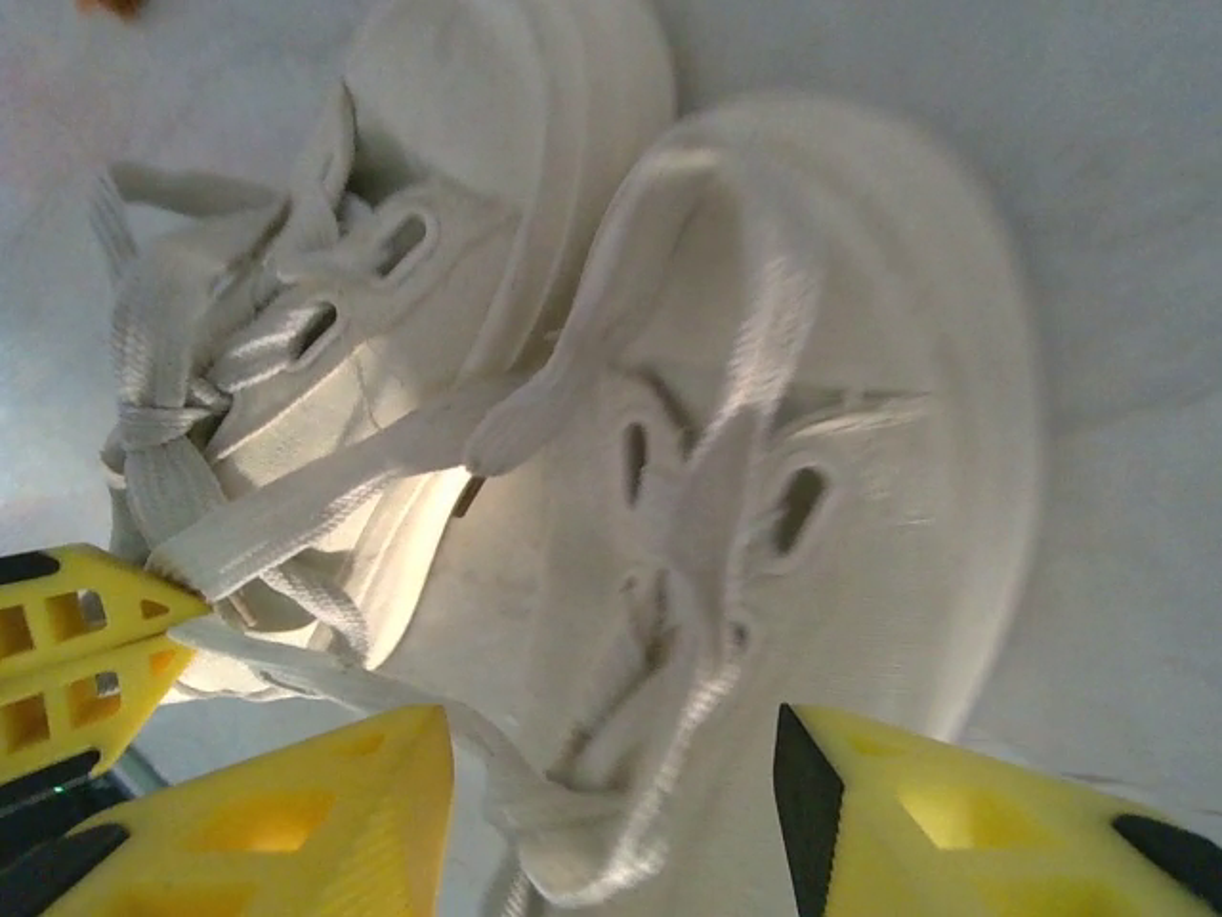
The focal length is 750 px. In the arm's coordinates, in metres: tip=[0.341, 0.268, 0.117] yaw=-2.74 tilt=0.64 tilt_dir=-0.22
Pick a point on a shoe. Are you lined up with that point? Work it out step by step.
Shoe: pixel (302, 329)
Where the gripper would land if lowered straight down: (836, 565)
Gap right in the image ≈ -0.111 m
Gap up in the image ≈ 0.058 m
Image right, in the arm's axes = (cos(yaw), sin(yaw)) = (cos(-2.74), sin(-2.74)) = (-0.920, -0.391)
Image up, in the arm's axes = (-sin(yaw), cos(yaw)) = (0.391, -0.920)
Move = gap right · image right + gap up · image up = -0.111 · (-0.920, -0.391) + 0.058 · (0.391, -0.920) = (0.125, -0.010) m
Target = tip + move = (0.341, 0.268) + (0.125, -0.010) = (0.466, 0.258) m
Distance to move = √(0.125² + (-0.010)²) = 0.125 m
Lined up (within 0.02 m)? 0.125 ≥ 0.02, so no
